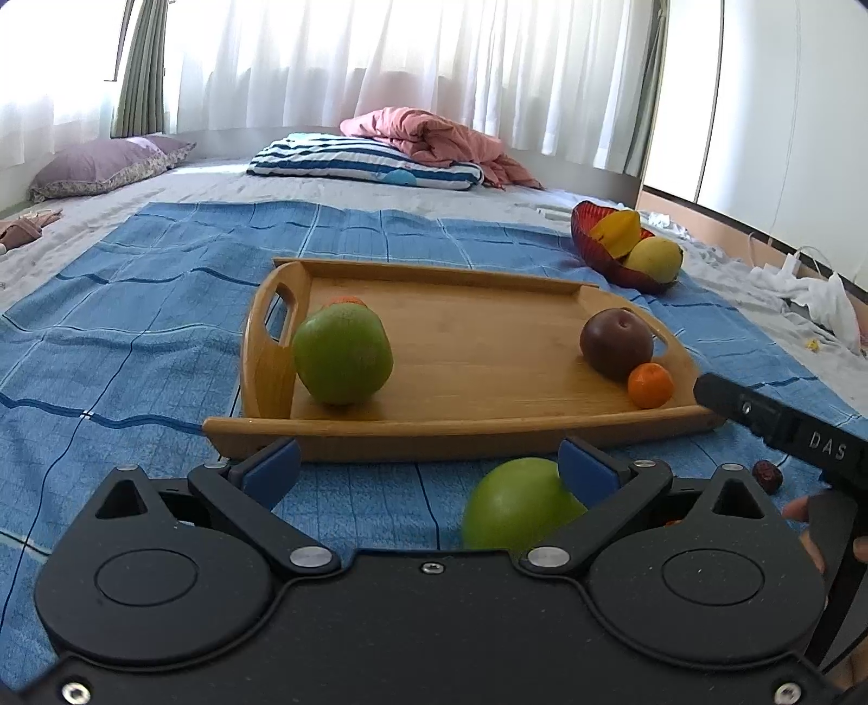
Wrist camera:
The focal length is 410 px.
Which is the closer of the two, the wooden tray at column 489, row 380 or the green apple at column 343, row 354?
The green apple sits closer.
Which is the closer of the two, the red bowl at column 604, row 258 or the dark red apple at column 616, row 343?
The dark red apple sits closer.
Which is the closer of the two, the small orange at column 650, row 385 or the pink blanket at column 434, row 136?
The small orange sits closer.
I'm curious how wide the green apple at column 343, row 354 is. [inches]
Looks like 2.2 in.
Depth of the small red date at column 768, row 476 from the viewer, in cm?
Maybe 20.9 cm.
